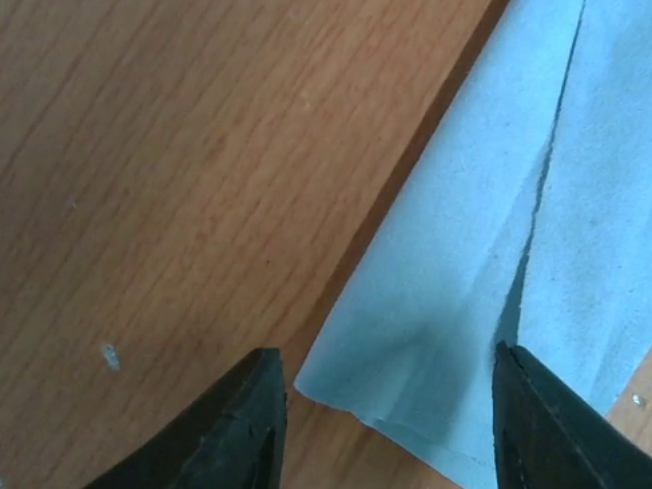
Prompt: Please report the distance between the lens and the light-blue cloth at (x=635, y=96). Measure in inches. Roughly is fine.
Response: It's about 4 inches away.

Prompt: Which way and how far, horizontally and vertically, to line the fingers up with the light-blue cloth? Measure in inches. Roughly is fine.
Response: 2 inches right and 2 inches up, roughly.

